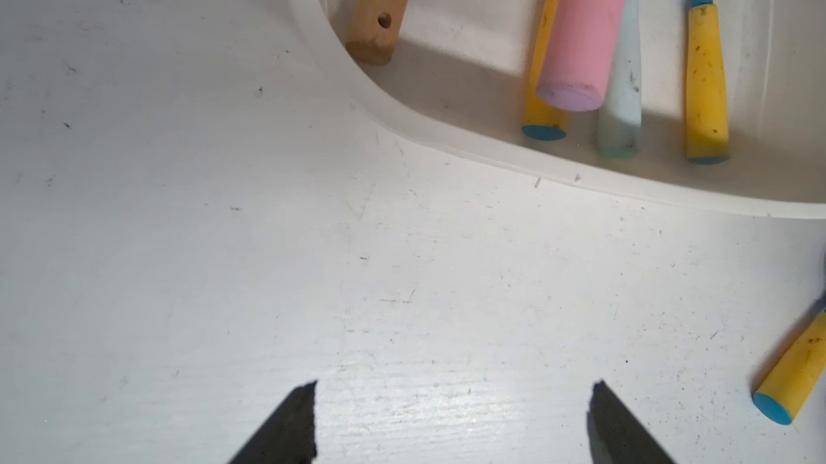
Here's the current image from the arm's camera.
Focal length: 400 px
### how far in front of the tool tip is the pink handle at (588,18), along the approach
In mm, please. Roughly is fine. Answer in JSON.
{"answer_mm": 98}

### sideways and vertical correction to aim the gripper at the pink handle at (588,18)? In mm, please. Roughly is fine. Answer in JSON. Positive means left and down.
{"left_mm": -51, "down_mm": -68}

### The yellow handle at (788,384) is on the left or the right of the end effector? Answer in JSON.
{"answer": "right"}

### How much farther forward along the approach axis is the yellow handle at (788,384) than the fingertips? In mm, please. Roughly is fine. Answer in JSON.
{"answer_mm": 141}

